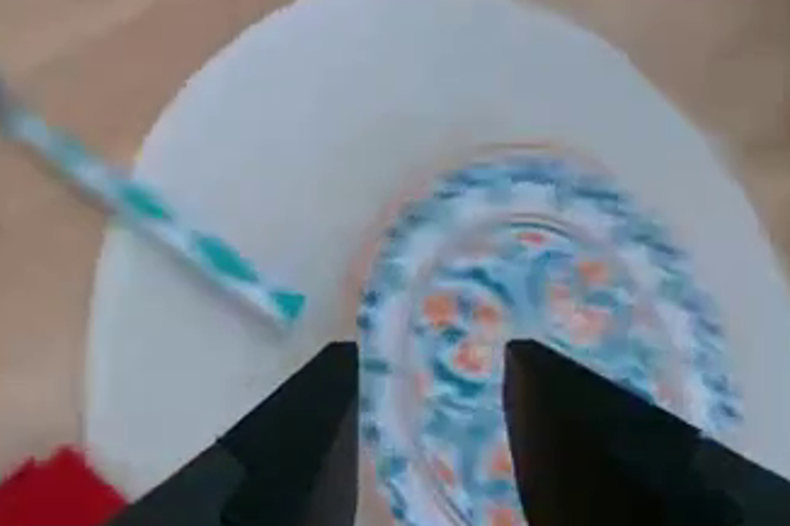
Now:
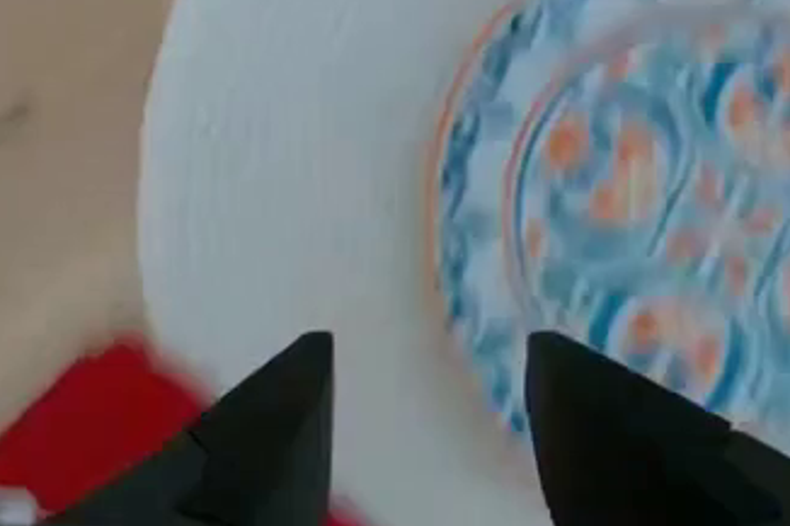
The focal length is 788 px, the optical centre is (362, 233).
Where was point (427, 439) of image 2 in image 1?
out of view
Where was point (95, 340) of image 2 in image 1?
[38, 449]
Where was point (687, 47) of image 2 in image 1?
[520, 243]
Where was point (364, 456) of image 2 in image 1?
out of view
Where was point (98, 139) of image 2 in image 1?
[55, 264]
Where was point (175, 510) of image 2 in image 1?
on the gripper
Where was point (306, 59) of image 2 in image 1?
[245, 218]
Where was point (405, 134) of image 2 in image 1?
[320, 288]
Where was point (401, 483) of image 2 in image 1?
out of view
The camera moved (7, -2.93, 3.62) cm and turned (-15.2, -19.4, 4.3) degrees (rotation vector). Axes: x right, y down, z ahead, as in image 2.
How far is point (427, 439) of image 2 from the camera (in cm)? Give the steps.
Same point in image 1: out of view, so can't triangulate
Depth by eye ~ 24.5 cm
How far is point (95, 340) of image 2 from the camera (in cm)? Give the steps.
Same point in image 1: (38, 449)
Lens distortion: small
Without the rotation = (38, 449) rotated by (15.2, 19.4, -4.3) degrees = (336, 237)
Shift in x = 336 - 95 = 241 px
Pixels from centre = 336 - 362 = -26 px
Depth = (focal length * move right - pixels from centre * move ahead) / shift = (788 * 7 - (-26) * 3.62) / 241 = (5516 - (-94.12)) / 241 = 5610.12 / 241 = 23.3 cm
